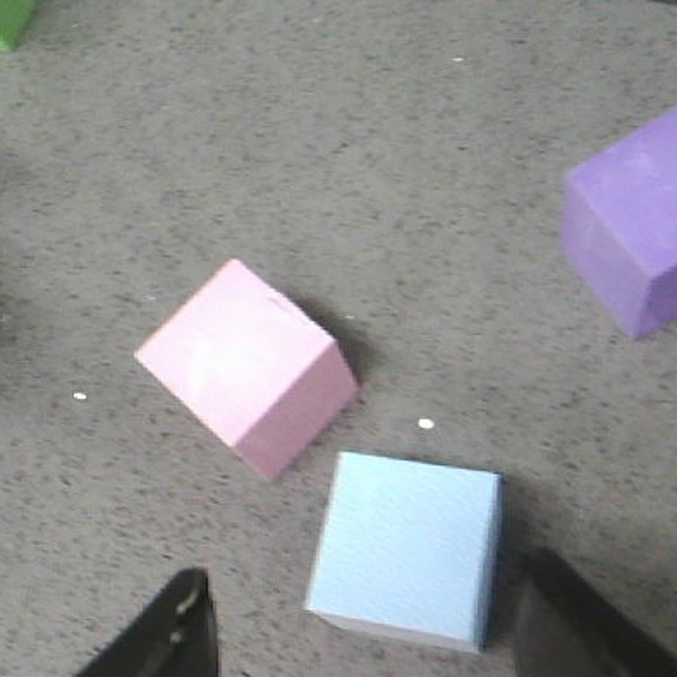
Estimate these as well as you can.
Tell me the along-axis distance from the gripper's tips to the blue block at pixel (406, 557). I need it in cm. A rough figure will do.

Still 16 centimetres.

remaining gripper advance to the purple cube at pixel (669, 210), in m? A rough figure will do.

Around 0.24 metres to go.

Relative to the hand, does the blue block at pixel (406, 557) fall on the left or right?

Right!

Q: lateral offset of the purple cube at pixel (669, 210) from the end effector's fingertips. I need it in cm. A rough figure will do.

For the purple cube at pixel (669, 210): 12 centimetres right.

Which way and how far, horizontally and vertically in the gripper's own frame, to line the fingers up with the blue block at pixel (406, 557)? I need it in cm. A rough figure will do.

The sideways and vertical offset from the gripper's axis to the blue block at pixel (406, 557) is 1 centimetre right and 9 centimetres down.

